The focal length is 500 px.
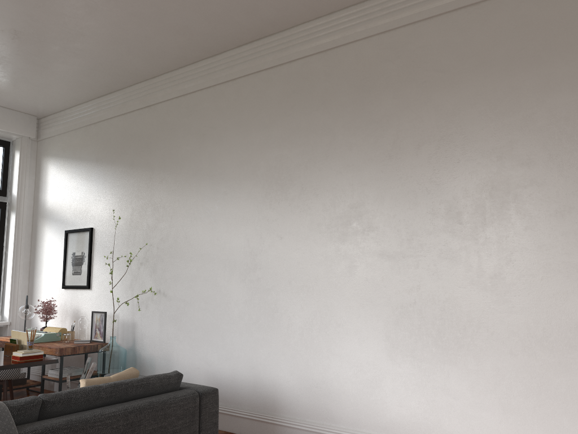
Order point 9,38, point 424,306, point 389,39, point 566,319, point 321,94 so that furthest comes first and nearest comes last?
point 9,38, point 321,94, point 389,39, point 424,306, point 566,319

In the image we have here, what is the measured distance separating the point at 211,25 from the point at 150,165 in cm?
193

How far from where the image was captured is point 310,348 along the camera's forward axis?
453cm

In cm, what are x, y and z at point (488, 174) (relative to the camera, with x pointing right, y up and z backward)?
(150, 40, -377)

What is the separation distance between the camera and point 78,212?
273 inches

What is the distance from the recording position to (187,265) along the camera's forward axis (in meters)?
5.57

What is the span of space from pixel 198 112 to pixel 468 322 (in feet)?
12.1

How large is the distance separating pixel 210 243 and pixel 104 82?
2.70m

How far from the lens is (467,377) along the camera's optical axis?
3716mm

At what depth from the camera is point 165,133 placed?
6007 mm

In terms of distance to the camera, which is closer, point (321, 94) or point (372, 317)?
point (372, 317)

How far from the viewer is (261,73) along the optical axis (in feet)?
17.1

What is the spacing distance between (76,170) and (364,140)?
4523 millimetres

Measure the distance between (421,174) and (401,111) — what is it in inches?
23.0

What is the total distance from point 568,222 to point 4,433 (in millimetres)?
3682

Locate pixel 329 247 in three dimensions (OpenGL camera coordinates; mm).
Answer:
(365, -174, -4521)

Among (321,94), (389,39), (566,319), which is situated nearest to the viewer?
(566,319)

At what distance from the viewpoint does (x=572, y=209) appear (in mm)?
3422

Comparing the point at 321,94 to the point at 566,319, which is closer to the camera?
the point at 566,319

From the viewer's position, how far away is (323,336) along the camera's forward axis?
4.47 metres

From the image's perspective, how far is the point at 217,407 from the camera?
12.8 ft

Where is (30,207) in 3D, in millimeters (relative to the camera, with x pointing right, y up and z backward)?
(-3938, 309, -7632)

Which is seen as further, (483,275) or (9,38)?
(9,38)
